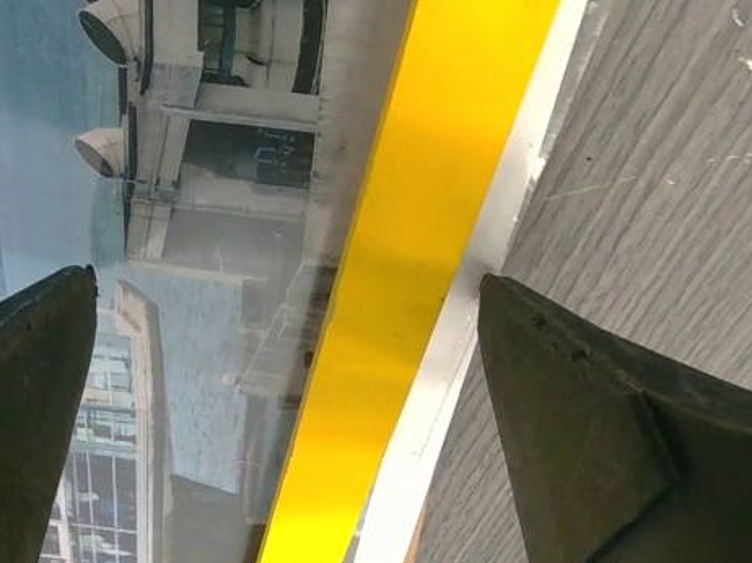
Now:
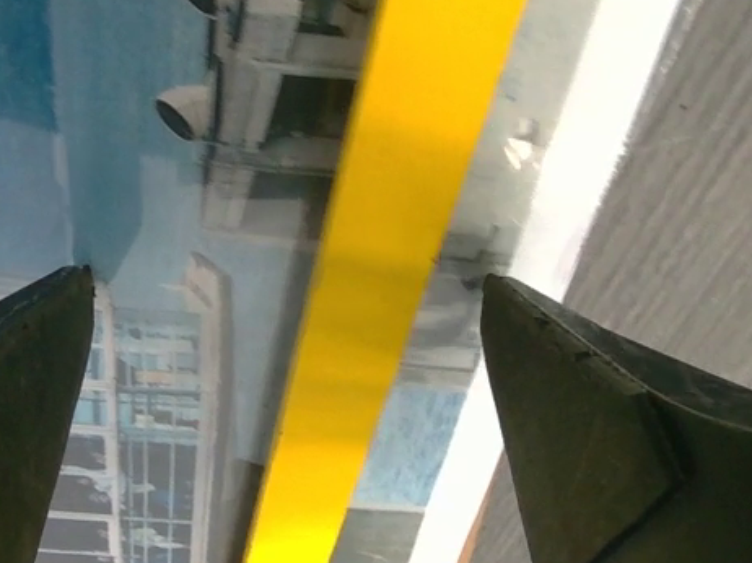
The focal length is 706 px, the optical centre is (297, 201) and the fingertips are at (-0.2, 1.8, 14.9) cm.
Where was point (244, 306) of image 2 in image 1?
[171, 331]
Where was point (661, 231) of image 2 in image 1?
[578, 277]
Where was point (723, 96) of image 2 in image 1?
[628, 149]
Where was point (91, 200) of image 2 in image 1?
[23, 229]
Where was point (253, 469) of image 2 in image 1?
[192, 484]
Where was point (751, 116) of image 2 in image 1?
[658, 169]
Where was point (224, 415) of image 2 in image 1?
[159, 432]
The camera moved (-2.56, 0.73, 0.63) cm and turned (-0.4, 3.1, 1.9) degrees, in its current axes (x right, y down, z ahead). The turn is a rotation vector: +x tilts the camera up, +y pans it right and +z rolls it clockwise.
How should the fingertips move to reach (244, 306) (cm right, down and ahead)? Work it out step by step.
In image 1: (171, 331)
Lens distortion: small
With the camera's turn undone = (171, 331) rotated by (0.4, -3.1, -1.9) degrees = (136, 332)
Parallax in x = 136 − 244 = -108 px
Pixels from centre = 136 − 297 = -161 px
Depth = (focal length × move right − pixels from centre × move ahead) ÷ parallax = (706 × (-2.56) − (-161) × 0.63) ÷ (-108) = (-1807.36 − (-101.43)) ÷ (-108) = -1705.93 ÷ (-108) = 15.8 cm
Right of the camera = (x − centre x) × depth ÷ focal length = (244 − 297) × 15.8 ÷ 706 = -1.2 cm
Down from the camera = (y − centre y) × depth ÷ focal length = (306 − 201) × 15.8 ÷ 706 = 2.3 cm
Offset = (right, down, depth) − fingertips = (-1.2, 2.3, 15.8) − (-0.2, 1.8, 14.9) = (-1.0, 0.5, 0.9) cm
Between the fingers? maybe
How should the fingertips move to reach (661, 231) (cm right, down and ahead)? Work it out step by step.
In image 1: (578, 277)
Lens distortion: small
With the camera's turn undone = (578, 277) rotated by (0.4, -3.1, -1.9) degrees = (537, 262)
Parallax in x = 537 − 661 = -124 px
Pixels from centre = 537 − 297 = 240 px
Depth = (focal length × move right − pixels from centre × move ahead) ÷ parallax = (706 × (-2.56) − 240 × 0.63) ÷ (-124) = (-1807.36 − 151.2) ÷ (-124) = -1958.56 ÷ (-124) = 15.8 cm
Right of the camera = (x − centre x) × depth ÷ focal length = (661 − 297) × 15.8 ÷ 706 = 8.1 cm
Down from the camera = (y − centre y) × depth ÷ focal length = (231 − 201) × 15.8 ÷ 706 = 0.7 cm
Offset = (right, down, depth) − fingertips = (8.1, 0.7, 15.8) − (-0.2, 1.8, 14.9) = (8.3, -1.1, 0.9) cm
Between the fingers? no
